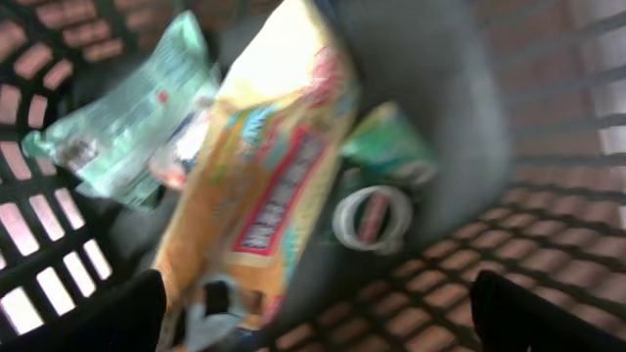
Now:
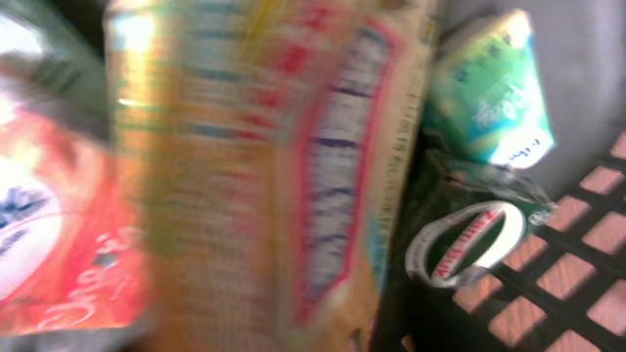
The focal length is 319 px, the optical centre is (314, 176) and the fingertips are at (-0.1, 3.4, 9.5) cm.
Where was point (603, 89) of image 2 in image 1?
[493, 162]
